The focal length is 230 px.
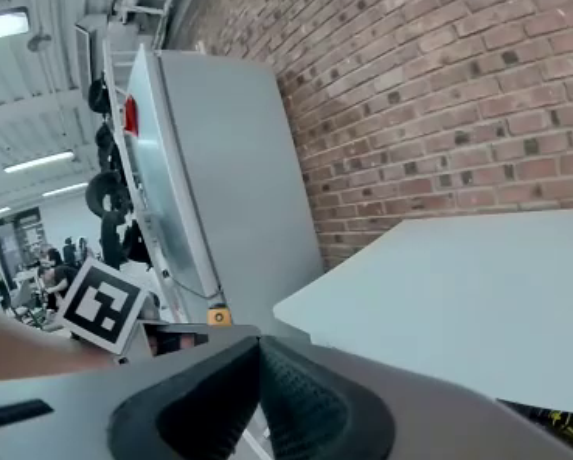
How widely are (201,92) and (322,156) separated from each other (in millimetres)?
545

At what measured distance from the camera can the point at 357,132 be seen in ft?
2.686

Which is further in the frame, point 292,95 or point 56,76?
point 56,76

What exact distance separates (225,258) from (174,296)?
22.22 inches

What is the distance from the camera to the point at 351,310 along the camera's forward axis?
373mm

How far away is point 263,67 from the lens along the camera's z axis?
86.8 centimetres

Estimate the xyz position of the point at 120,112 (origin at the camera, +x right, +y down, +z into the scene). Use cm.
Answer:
(-84.8, -60.6, 94.4)

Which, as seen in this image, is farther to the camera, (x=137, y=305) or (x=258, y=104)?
(x=258, y=104)

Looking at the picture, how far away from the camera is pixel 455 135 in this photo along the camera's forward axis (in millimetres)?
592

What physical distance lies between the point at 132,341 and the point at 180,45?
228.1cm

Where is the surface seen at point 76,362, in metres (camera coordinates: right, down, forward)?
(-0.172, 0.116, 0.137)

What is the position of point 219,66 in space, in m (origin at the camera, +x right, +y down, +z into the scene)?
(-0.236, -0.609, 0.729)

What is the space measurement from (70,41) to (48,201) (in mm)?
3839

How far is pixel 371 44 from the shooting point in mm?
652

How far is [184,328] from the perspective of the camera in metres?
0.193

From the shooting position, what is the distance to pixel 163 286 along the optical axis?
1098mm

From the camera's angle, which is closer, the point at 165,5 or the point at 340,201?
the point at 340,201

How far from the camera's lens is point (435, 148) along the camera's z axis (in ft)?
2.129

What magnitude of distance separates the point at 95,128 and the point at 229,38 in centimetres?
334.0

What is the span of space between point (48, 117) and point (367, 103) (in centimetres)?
401.9

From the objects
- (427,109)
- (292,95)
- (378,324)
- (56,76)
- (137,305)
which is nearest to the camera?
(137,305)

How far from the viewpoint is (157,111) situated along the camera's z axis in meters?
0.586

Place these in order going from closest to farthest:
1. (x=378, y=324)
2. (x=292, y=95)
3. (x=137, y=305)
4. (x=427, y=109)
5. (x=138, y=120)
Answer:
(x=137, y=305)
(x=378, y=324)
(x=427, y=109)
(x=138, y=120)
(x=292, y=95)
